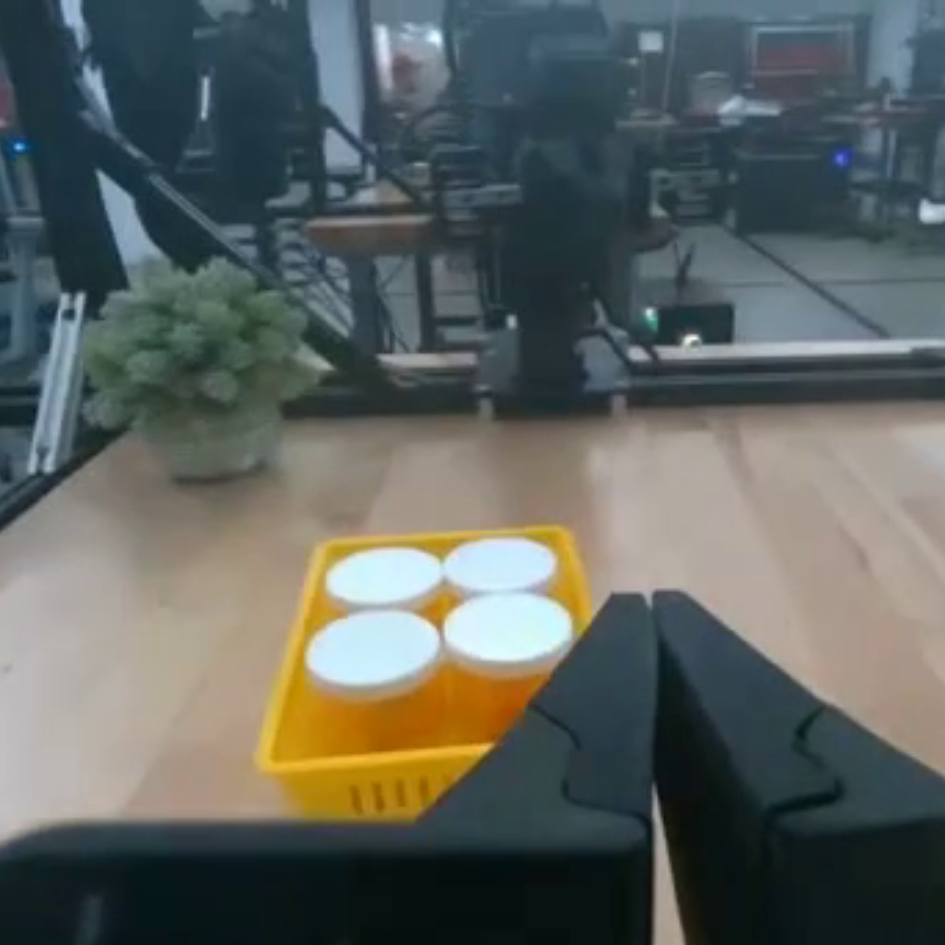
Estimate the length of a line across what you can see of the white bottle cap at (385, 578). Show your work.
True span ≈ 4.4 cm
Edge pixels: (327, 578), (440, 578)
Span in the image = 440 - 327 = 113 px
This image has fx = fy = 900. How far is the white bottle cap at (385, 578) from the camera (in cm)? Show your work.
Distance = focal length × true span / span in the image = 900 × 4.4 / 113 = 35.0 cm
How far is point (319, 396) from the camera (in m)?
0.72
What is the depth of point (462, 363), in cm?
83.1
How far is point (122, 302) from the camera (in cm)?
54.5
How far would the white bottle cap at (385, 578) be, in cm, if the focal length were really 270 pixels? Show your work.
Distance = focal length × true span / span in the image = 270 × 4.4 / 113 = 10.5 cm
